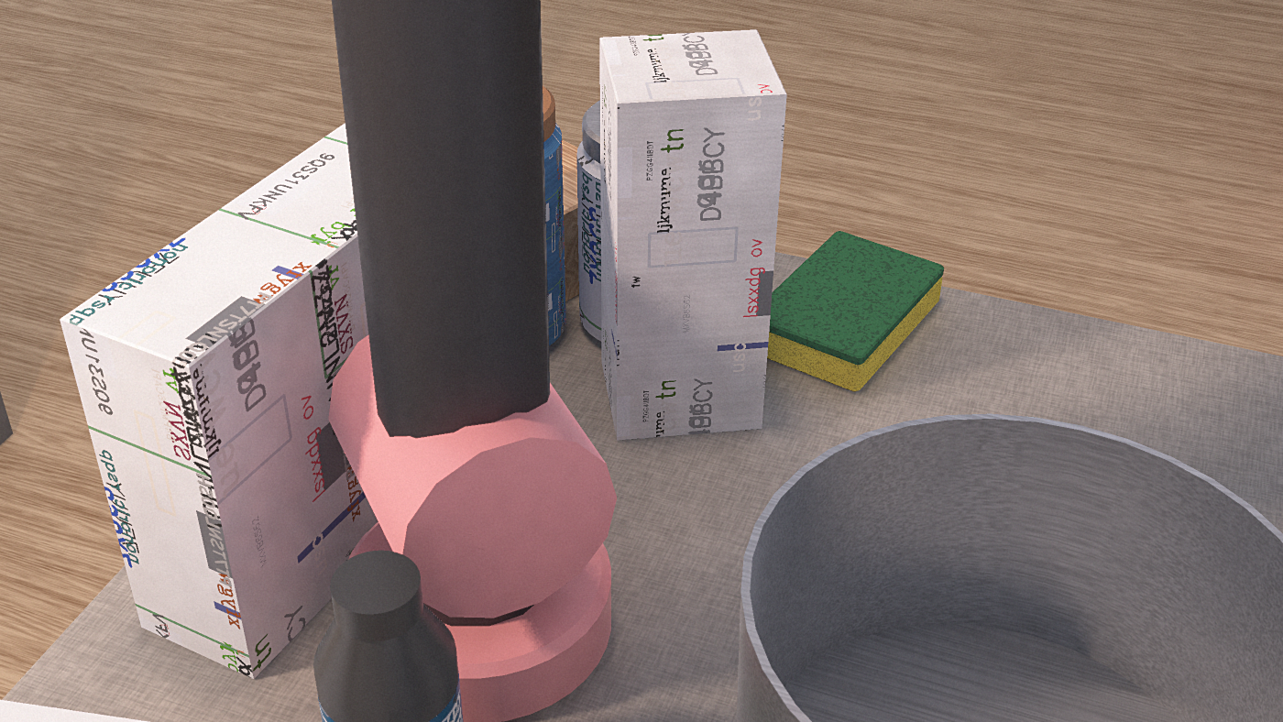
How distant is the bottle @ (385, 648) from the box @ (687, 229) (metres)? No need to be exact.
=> Around 0.26 m.
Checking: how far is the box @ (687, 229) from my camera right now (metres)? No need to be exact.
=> Around 0.69 m.
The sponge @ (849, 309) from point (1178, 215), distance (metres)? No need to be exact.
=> Around 2.01 m.
